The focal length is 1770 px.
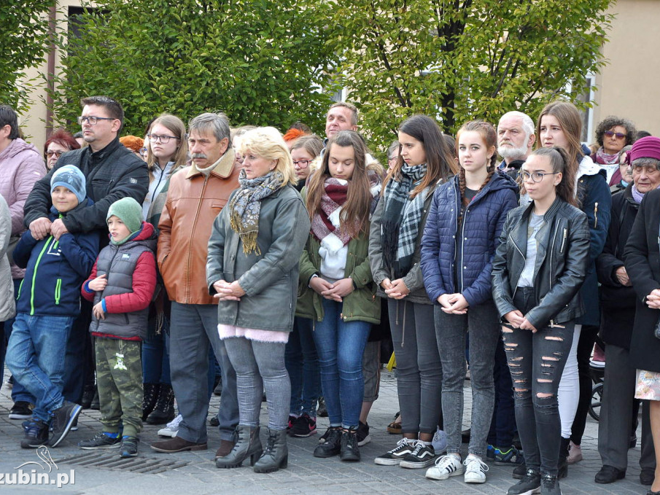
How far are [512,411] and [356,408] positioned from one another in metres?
1.06

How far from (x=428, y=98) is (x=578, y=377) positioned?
392 inches

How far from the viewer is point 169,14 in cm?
1931

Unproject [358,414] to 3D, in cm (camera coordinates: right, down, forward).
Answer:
(19, 113, 1199)

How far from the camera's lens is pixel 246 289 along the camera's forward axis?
36.3 feet

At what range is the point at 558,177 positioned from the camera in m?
10.6

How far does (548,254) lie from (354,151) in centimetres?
226

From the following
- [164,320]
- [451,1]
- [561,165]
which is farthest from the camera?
[451,1]

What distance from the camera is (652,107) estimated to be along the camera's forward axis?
106ft

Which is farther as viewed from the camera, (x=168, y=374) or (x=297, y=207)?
(x=168, y=374)

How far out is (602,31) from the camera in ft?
70.5

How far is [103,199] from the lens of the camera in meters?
12.6

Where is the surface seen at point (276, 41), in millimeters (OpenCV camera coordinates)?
(-603, -2330, 20016)

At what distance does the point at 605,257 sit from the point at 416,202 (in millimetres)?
1293

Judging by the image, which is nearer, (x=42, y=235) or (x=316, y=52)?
(x=42, y=235)

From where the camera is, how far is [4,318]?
42.5 feet

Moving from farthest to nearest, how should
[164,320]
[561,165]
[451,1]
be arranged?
[451,1] > [164,320] > [561,165]

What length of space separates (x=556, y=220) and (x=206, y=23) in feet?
31.8

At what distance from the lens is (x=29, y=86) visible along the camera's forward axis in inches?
1010

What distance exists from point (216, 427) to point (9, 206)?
249 centimetres

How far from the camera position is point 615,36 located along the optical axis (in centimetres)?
3192

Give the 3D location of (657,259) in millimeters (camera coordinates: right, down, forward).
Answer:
(1967, 70, 10620)

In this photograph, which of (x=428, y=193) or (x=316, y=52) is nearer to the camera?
(x=428, y=193)
